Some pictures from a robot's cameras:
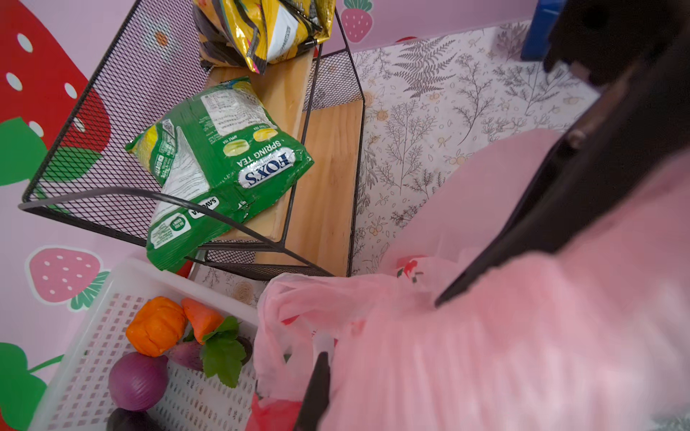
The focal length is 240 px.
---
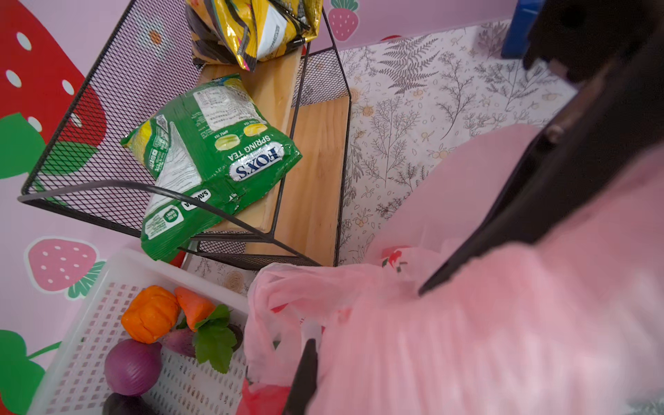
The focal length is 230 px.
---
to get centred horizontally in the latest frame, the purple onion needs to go right.
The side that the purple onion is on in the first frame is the left.
